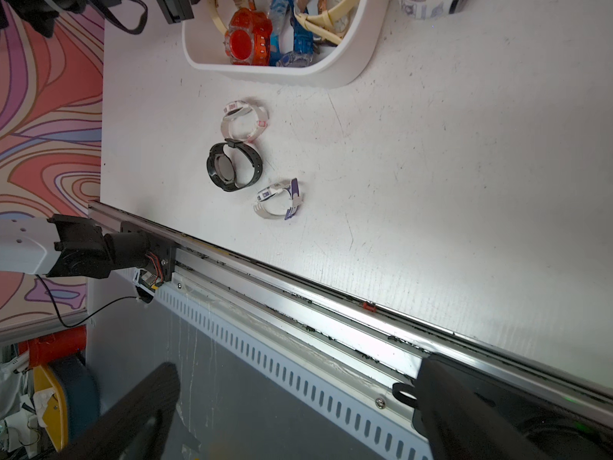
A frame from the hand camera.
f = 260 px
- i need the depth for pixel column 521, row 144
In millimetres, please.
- About 200 millimetres.
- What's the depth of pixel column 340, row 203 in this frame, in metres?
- It's about 0.283 metres away.
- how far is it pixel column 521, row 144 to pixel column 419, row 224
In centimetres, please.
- About 9.3 centimetres.
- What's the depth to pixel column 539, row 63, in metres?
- 0.193 metres or so.
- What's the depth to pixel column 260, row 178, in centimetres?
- It's 34.6 centimetres away.
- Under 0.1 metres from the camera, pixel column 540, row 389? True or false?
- False.
